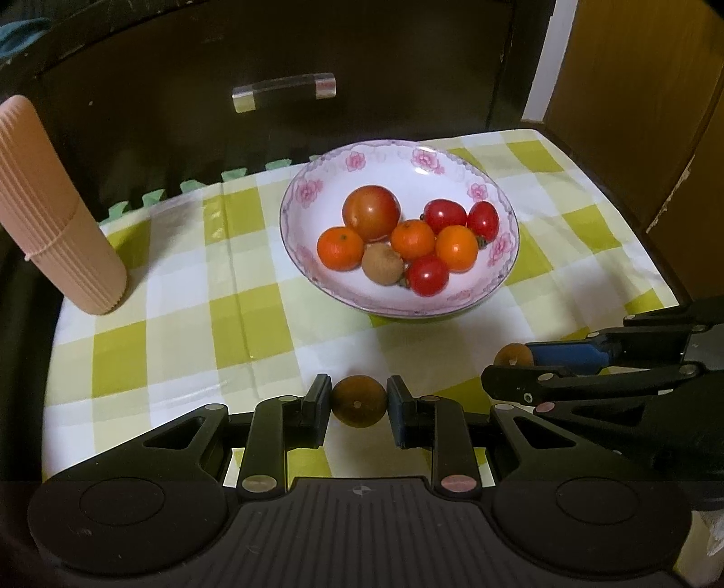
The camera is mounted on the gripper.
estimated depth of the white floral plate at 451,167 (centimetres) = 28
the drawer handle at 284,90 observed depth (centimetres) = 24
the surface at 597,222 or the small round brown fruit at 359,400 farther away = surface at 597,222
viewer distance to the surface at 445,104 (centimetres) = 30
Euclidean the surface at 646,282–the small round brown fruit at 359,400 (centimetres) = 32
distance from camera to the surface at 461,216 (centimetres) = 24
